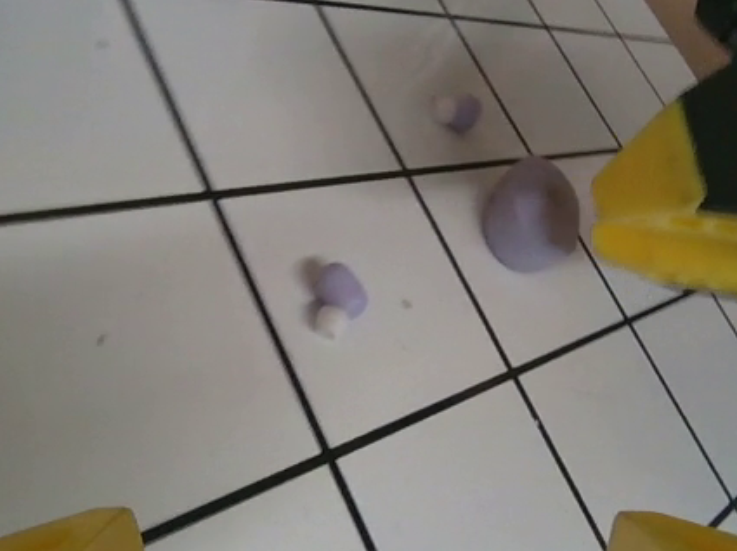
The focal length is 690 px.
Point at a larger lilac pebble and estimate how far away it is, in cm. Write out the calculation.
Pixel: (531, 212)
Endpoints: (530, 158), (530, 271)
Apparent span = 271 − 158 = 113 px
Real span ≈ 5.3 cm
Distance = focal length × real span ÷ apparent span = 690 × 5.3 ÷ 113 = 32.4 cm
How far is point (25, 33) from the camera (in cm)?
23.3
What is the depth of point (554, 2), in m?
0.487
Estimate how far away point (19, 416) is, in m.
0.178
